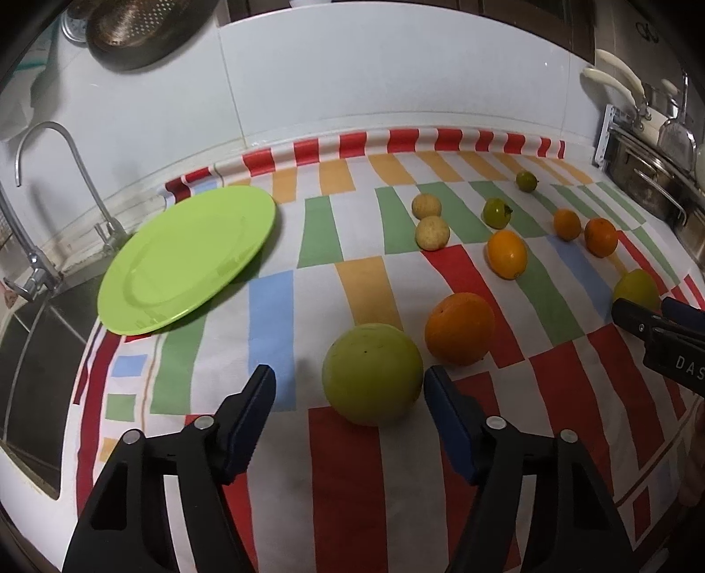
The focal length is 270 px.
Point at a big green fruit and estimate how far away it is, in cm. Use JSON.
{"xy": [372, 374], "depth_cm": 10.3}
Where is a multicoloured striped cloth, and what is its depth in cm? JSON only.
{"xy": [361, 287], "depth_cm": 19.1}
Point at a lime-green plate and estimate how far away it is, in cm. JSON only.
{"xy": [185, 260], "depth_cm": 23.4}
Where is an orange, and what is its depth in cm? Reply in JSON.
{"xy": [461, 329], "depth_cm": 12.6}
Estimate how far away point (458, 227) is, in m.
0.228
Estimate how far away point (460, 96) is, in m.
0.309
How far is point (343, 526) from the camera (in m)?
0.096
